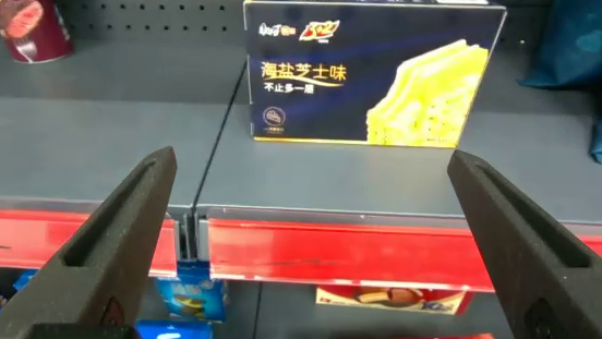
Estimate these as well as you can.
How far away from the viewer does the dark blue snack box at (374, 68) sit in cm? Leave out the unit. 26.2
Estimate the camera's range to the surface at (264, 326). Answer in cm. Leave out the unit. 61.6
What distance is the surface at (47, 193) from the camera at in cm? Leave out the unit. 23.8
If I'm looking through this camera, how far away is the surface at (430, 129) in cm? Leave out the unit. 29.1
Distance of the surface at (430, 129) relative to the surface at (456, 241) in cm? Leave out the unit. 9.8
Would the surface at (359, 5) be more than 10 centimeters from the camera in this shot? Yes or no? yes
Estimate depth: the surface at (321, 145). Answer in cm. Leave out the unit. 29.8
